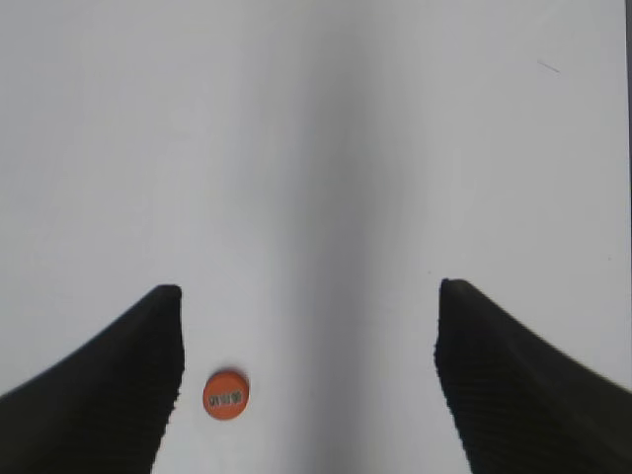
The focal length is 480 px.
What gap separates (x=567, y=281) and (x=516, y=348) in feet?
0.93

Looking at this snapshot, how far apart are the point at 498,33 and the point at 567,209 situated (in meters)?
0.13

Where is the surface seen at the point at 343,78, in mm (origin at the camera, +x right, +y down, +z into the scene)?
(17, -94, 326)

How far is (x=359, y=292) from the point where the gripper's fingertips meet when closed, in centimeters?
20.6

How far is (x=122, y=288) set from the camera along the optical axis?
12.24 inches

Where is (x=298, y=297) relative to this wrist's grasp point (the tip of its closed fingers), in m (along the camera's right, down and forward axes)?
(-0.012, 0.027, 0.199)

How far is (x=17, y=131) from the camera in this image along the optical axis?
30.7cm

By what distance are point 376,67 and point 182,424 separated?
0.874 ft

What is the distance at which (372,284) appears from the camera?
325mm

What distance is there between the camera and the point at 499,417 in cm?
8.8

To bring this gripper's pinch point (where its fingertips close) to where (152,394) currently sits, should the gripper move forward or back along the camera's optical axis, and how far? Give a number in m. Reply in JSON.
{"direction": "back", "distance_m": 0.022}

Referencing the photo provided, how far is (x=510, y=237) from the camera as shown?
33.3cm

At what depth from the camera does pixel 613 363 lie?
0.34 metres

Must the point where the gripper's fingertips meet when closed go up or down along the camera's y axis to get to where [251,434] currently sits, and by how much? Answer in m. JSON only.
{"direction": "down", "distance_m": 0.114}

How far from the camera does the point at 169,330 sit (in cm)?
10.7

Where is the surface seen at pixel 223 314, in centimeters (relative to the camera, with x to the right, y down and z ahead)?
(-6.2, 6.2, 31.6)

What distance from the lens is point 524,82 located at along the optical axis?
1.103ft

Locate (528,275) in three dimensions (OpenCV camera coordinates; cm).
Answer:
(14.4, 3.8, 33.4)

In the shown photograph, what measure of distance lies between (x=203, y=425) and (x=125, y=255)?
12.0 cm

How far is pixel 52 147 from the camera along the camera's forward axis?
1.013ft

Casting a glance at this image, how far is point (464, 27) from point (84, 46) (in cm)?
25.1

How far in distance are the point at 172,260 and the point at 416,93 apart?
197mm
